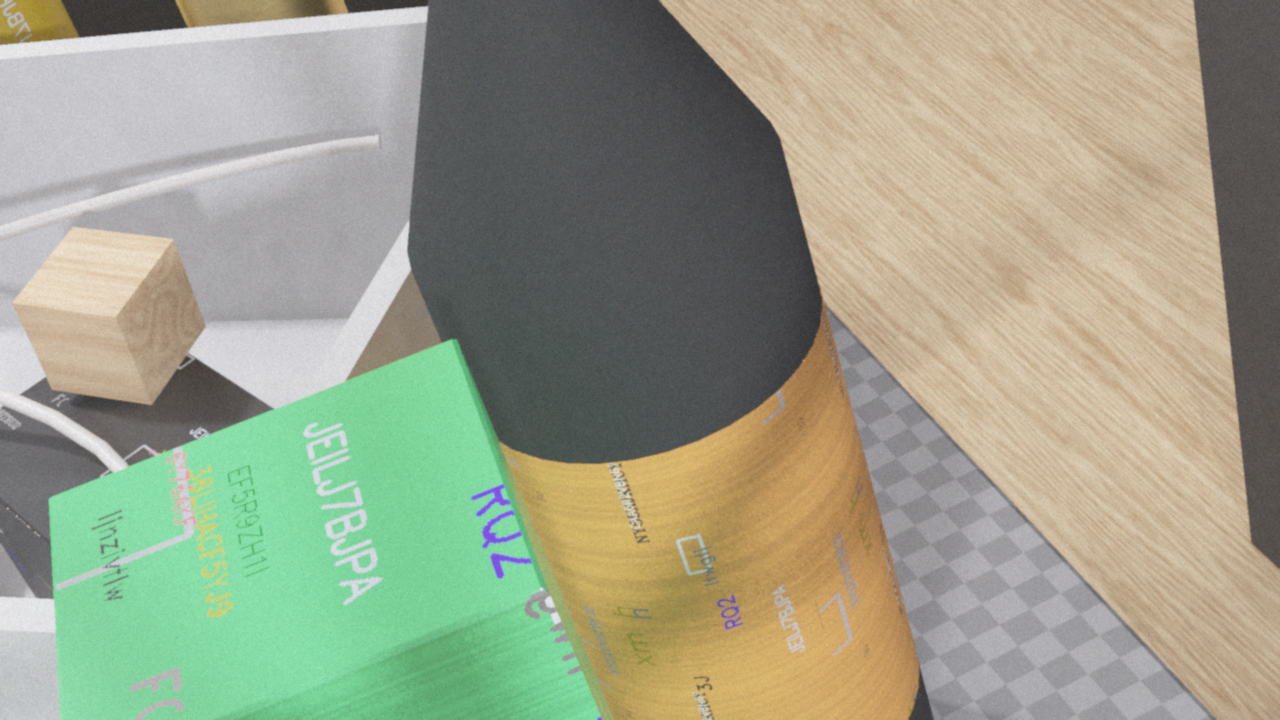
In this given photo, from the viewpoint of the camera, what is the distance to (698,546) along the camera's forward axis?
39.1 cm

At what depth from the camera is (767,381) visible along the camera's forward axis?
1.242ft

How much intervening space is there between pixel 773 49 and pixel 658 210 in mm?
1670

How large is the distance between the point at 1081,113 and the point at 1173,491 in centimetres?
49.4

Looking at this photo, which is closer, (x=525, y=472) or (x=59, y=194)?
(x=525, y=472)

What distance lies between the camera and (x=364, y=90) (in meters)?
0.64

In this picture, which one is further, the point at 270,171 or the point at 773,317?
the point at 270,171

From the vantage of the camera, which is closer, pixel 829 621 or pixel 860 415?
pixel 829 621

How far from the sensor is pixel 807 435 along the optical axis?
1.289ft

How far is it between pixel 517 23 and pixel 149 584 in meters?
0.12

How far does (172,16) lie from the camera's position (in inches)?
44.76

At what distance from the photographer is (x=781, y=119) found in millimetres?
1887

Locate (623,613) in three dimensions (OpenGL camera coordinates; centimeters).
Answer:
(-0.3, -5.2, -40.7)

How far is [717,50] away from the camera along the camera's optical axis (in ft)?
6.63

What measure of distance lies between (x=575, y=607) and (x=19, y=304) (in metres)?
0.22

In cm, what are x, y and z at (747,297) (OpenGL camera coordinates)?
(2.0, 1.2, -36.7)

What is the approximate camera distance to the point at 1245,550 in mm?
1321

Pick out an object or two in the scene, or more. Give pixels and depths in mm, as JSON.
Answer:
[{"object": "block", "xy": [111, 314], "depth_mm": 545}]
